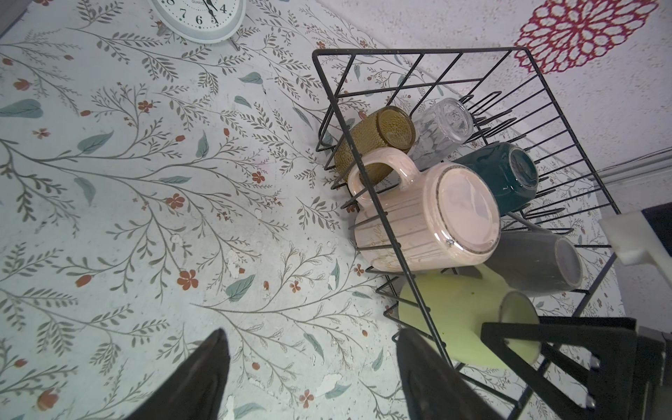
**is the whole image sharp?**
No, the dark shapes at the bottom edge are blurry

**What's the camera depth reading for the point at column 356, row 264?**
Approx. 29.4 cm.

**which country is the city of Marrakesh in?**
Marrakesh is in Morocco.

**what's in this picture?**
A black wire rack holding several mugs and glasses sits on a floral-patterned surface, with a clock face and a red openwork piece near the top edge and dark gripper parts at the bottom and right.

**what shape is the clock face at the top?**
Round

